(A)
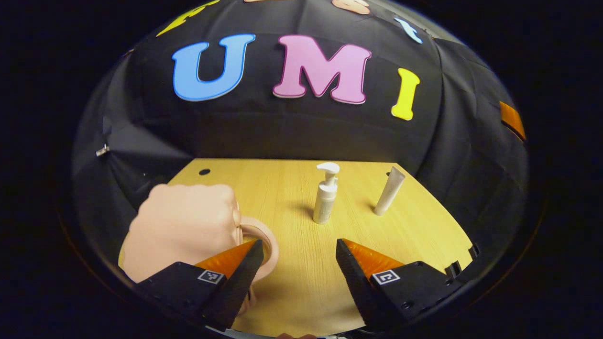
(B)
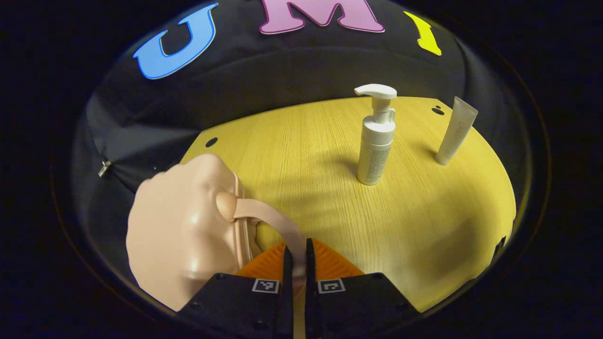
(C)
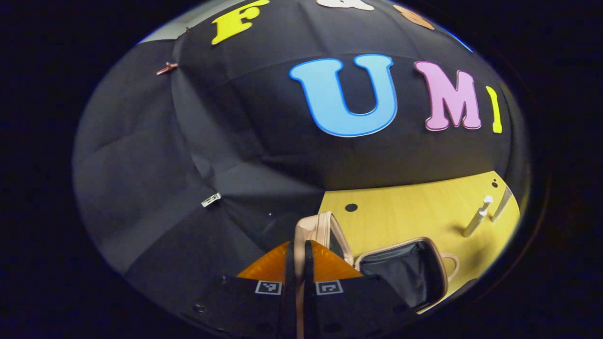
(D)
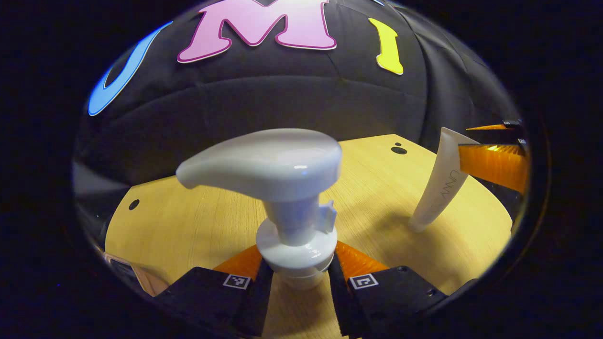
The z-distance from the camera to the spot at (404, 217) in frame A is 374mm.
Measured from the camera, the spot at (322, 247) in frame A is 306mm away.
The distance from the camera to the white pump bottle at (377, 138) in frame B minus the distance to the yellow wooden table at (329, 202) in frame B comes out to -72mm.
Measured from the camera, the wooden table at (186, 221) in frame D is 210mm away.
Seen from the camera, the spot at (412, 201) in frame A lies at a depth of 444mm.
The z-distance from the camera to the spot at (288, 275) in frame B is 76mm.
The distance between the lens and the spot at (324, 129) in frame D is 406mm.
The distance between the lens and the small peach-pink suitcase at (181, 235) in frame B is 91mm.
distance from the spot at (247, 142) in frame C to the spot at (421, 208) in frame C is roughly 739mm
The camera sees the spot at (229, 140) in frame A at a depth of 581mm.
